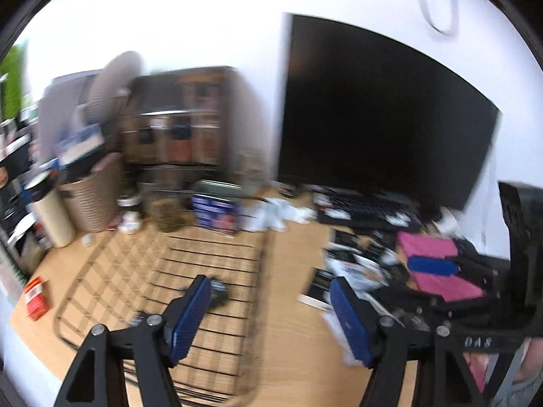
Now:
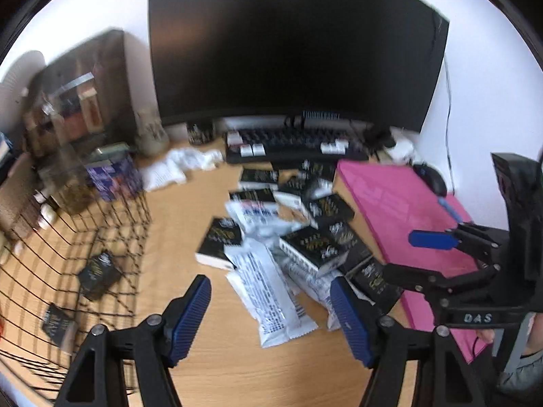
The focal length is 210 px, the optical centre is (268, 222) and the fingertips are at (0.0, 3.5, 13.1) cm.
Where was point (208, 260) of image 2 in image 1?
[311, 300]
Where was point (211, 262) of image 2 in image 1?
[312, 303]
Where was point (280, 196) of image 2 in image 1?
[362, 258]
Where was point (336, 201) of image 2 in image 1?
[401, 269]
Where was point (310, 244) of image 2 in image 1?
[386, 298]
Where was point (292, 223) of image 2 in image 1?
[373, 282]
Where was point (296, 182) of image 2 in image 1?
[373, 249]
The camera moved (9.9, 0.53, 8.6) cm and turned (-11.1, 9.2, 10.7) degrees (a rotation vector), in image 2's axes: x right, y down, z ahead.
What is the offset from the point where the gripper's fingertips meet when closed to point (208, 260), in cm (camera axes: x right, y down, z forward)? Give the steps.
In image 1: (311, 300)
Lens distortion: too large to triangulate
Depth ~ 23.0 cm
Right of the camera ~ -6.8 cm
Down from the camera ~ 4.3 cm
Offset = (right, down, depth) - fingertips = (-6.8, 4.3, 23.0) - (0.0, 3.5, 13.1) = (-6.8, 0.8, 9.9) cm
Between the fingers? no
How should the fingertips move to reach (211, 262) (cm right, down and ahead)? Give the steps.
In image 1: (312, 303)
Lens distortion: too large to triangulate
Depth ~ 23.3 cm
Right of the camera ~ -6.6 cm
Down from the camera ~ 4.7 cm
Offset = (right, down, depth) - fingertips = (-6.6, 4.7, 23.3) - (0.0, 3.5, 13.1) = (-6.6, 1.2, 10.2) cm
Between the fingers? no
